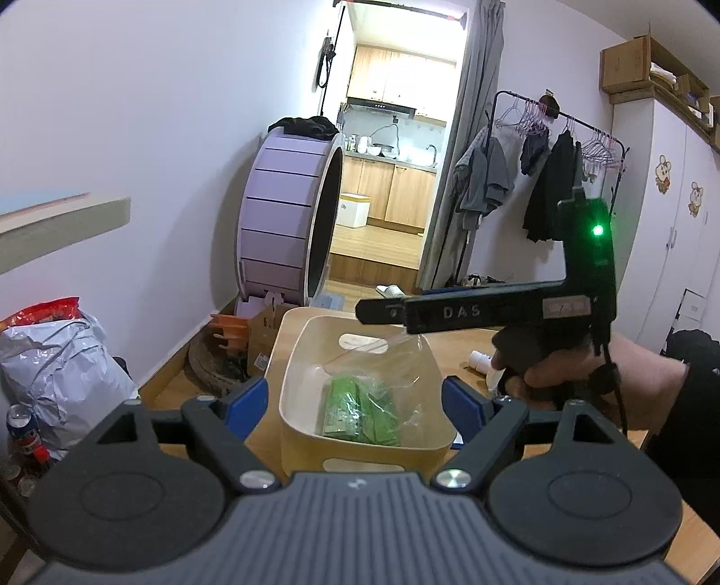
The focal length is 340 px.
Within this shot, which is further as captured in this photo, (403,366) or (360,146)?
(360,146)

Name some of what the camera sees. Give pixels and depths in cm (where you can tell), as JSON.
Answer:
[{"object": "small white bottle", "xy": [479, 360], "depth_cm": 42.6}, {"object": "grey sack", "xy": [62, 373]}, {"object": "cardboard box", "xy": [266, 333], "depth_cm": 100.1}, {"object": "table", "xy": [468, 341], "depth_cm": 52.0}, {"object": "purple wheel", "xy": [288, 234], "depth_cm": 108.1}, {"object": "cream bin", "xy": [293, 383]}]

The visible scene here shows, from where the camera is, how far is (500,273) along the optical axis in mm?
2030

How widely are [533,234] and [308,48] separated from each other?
180.7 cm

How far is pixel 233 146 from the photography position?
1178 millimetres

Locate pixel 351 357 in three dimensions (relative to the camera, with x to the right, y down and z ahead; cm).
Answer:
(-0.6, 6.4, 37.7)

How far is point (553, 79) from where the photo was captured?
1.58 meters

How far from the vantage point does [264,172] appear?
1.06 metres

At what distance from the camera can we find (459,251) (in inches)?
76.77

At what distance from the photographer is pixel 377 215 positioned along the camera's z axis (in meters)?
3.50

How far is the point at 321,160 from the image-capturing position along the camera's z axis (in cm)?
108.9

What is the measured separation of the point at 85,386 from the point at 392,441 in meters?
0.51

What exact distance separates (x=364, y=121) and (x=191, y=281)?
3.08 metres

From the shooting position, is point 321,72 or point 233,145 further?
point 321,72

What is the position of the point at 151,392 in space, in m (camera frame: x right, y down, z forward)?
(-0.612, 0.270, 0.840)

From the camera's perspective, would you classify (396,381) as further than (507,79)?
No

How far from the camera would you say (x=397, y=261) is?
2283 millimetres

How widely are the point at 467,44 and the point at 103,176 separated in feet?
7.00
